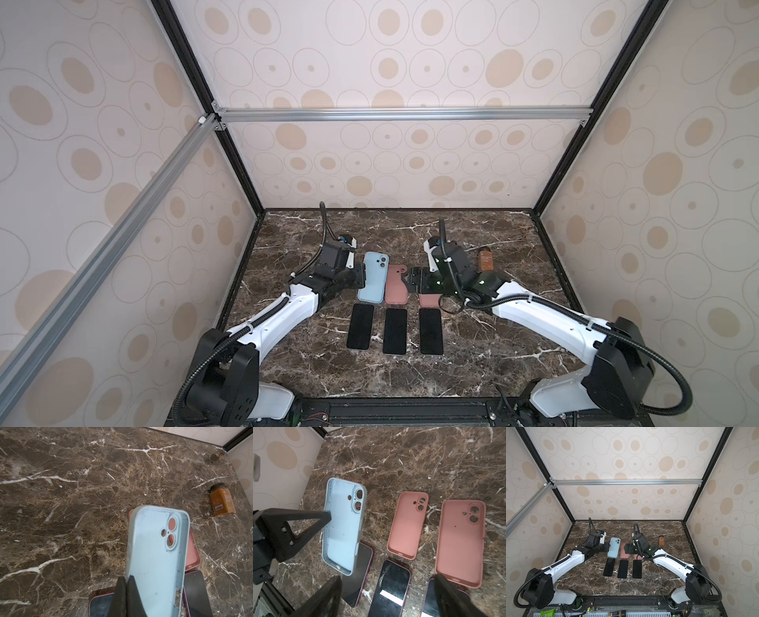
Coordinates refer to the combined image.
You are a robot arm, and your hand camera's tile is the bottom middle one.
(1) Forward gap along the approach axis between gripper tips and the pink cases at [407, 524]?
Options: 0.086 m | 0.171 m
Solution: 0.171 m
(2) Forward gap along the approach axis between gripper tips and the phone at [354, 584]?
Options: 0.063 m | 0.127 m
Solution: 0.127 m
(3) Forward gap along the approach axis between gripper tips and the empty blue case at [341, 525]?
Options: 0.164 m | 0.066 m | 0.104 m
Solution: 0.104 m
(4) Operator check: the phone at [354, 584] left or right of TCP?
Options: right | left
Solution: left
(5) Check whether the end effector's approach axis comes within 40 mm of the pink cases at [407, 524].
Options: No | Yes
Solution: No
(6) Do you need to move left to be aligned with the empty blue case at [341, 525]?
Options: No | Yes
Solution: Yes
